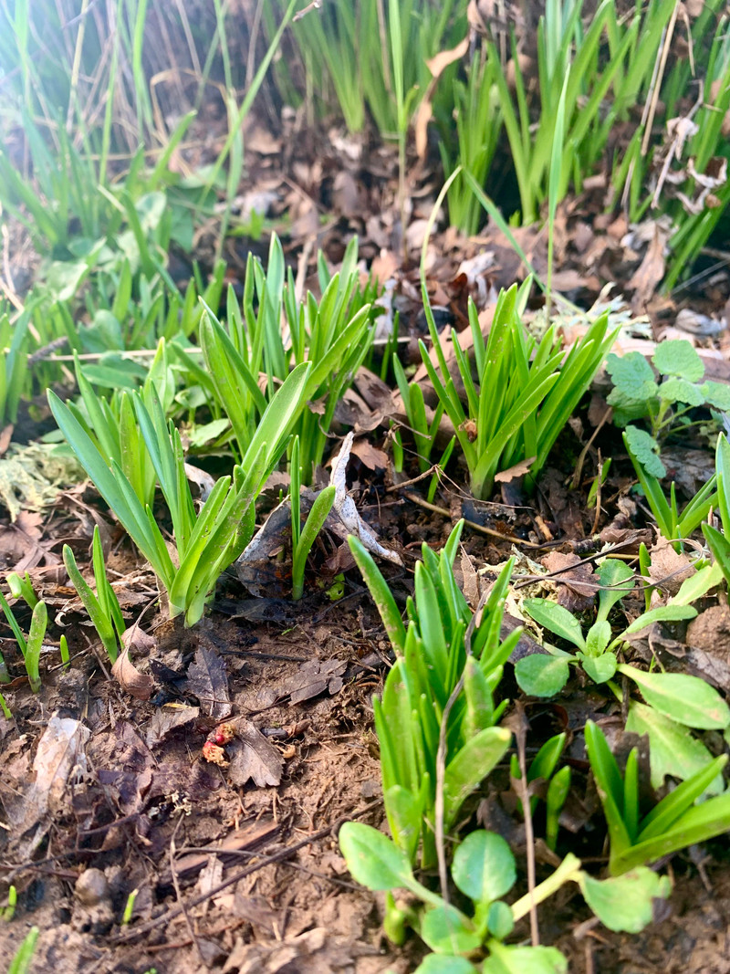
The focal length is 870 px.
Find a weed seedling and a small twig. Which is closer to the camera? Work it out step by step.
Weed seedling: at (99, 600), depth ≈ 39.4 cm
Small twig: at (243, 874), depth ≈ 34.3 cm
Depths: 34.3 < 39.4
Closer to the camera: small twig
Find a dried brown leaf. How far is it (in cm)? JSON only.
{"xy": [209, 684], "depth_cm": 40.4}
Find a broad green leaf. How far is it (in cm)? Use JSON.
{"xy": [608, 785], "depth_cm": 31.6}
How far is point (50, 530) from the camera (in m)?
0.490
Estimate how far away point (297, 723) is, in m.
0.393
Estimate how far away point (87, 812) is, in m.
0.354
